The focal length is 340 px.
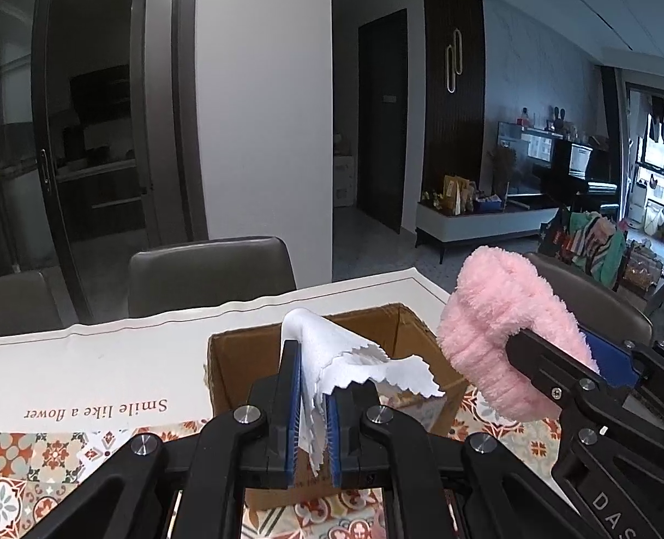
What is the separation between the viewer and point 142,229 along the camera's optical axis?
2862mm

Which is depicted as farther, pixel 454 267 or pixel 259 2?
pixel 454 267

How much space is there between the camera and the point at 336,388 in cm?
8.9

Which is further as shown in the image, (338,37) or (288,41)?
(338,37)

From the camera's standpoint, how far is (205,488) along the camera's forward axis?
0.05 meters

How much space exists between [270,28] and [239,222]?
86.3 cm

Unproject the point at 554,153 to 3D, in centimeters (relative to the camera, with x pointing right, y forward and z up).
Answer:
(247.6, 295.8, 126.3)

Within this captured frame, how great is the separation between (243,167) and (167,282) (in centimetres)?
81.8

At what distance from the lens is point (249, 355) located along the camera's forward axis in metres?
0.36

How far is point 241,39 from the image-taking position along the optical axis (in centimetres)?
108.3

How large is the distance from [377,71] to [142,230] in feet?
9.08

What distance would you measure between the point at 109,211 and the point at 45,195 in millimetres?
1841

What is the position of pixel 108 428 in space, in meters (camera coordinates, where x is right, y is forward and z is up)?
(-0.313, 0.359, -0.228)

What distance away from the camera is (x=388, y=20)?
2409 millimetres

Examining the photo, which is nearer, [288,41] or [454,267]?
[288,41]

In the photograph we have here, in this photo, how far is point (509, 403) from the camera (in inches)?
5.27

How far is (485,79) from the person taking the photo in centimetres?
237.2

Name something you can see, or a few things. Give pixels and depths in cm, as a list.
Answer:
- open cardboard box [228, 375]: 36.4 cm
- pink cloth [496, 331]: 13.2 cm
